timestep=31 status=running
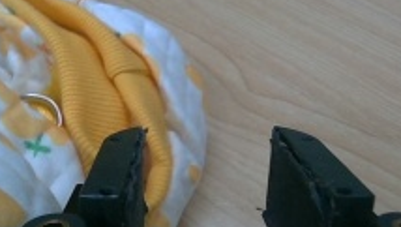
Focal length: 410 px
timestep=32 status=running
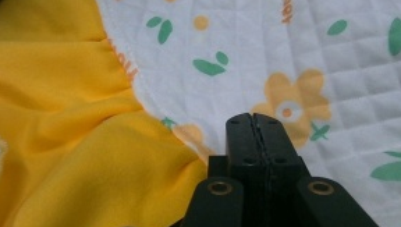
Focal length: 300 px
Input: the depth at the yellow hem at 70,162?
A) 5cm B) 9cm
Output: B
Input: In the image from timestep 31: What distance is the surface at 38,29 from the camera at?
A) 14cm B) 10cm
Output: A
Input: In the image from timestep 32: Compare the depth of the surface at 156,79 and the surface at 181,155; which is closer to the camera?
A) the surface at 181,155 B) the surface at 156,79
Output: A
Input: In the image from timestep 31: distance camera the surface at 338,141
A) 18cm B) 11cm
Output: A
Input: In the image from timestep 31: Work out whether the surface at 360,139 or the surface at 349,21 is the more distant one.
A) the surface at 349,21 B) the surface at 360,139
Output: A
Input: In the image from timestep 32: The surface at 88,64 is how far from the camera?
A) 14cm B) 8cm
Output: A
